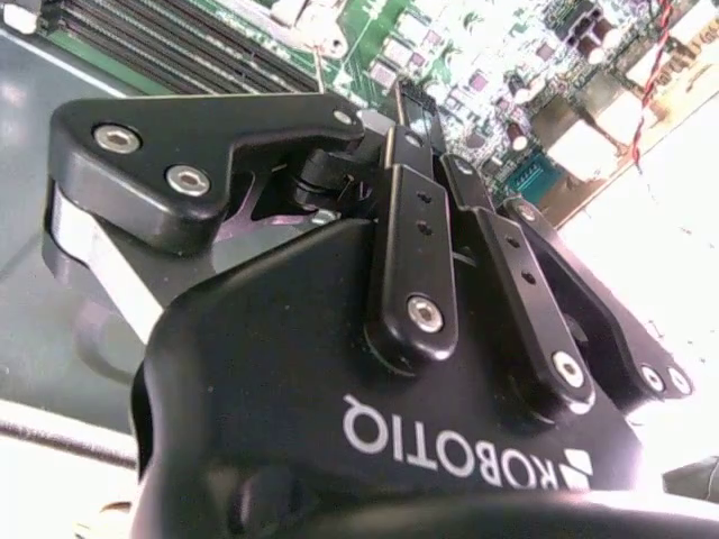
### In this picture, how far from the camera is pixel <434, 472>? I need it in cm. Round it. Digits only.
7

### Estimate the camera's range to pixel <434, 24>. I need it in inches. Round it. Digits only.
7

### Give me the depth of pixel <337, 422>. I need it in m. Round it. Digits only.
0.06

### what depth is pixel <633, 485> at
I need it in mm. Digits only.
82

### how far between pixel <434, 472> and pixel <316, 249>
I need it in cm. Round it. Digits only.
5

